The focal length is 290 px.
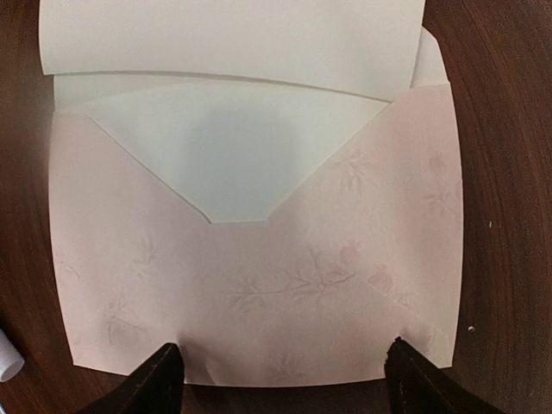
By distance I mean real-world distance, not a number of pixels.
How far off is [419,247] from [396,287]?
0.016 m

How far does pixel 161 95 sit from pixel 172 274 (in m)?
0.064

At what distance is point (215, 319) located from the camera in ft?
0.309

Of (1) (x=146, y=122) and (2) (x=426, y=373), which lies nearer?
(2) (x=426, y=373)

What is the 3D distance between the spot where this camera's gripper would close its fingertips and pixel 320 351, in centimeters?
1.3

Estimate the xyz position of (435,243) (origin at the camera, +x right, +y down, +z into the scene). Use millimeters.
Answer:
(54, 13, 92)

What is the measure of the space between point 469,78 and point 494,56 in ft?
0.075

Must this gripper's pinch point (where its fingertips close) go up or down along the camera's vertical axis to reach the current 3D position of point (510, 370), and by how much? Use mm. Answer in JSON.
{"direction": "down", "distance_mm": 22}

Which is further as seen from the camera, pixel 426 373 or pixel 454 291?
pixel 454 291

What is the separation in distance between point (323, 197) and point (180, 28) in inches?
3.09

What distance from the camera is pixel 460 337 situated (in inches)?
3.63

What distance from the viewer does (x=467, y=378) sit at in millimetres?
92

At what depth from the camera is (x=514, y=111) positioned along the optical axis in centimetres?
9.2

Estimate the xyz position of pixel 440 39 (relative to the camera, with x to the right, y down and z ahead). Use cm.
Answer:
(6.4, -6.7, 9.2)

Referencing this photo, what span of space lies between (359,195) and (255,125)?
41 mm

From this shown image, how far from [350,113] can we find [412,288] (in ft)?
0.210

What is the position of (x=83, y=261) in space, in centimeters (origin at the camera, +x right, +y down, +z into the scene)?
(-7.7, 2.2, 9.5)

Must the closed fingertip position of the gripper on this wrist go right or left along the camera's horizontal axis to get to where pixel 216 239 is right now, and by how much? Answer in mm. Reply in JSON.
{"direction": "left", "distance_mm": 22}

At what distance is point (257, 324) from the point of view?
94 millimetres

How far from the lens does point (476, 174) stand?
0.092 metres

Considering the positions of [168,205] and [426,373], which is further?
[168,205]

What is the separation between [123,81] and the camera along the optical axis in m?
0.095

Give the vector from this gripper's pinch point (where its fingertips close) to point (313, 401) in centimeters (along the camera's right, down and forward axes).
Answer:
(1.1, 2.0, 0.1)

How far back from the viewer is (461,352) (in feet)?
0.302

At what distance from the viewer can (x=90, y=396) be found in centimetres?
9.6
